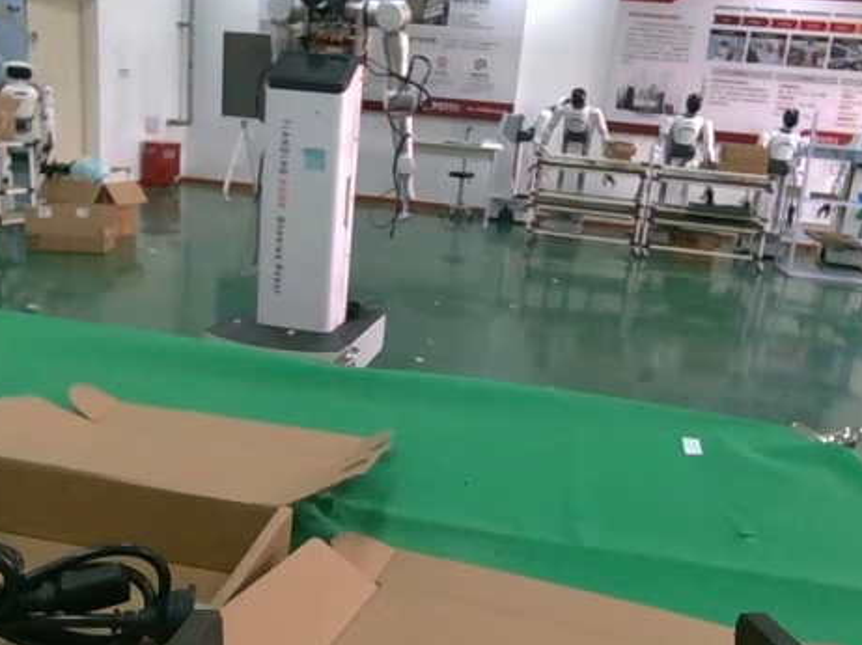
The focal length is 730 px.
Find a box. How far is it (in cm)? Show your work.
Location: (81, 215)
Opposite edges: (27, 212), (137, 218)
Size in the image = sqrt((137 - 27)^2 + (218 - 212)^2) = 110 px
Real size ≈ 73.0 cm
Depth = focal length * real size / size in the image = 730 * 73.0 / 110 = 484.5 cm
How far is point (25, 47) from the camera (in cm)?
563.9
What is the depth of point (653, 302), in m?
4.519
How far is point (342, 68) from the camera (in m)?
2.452
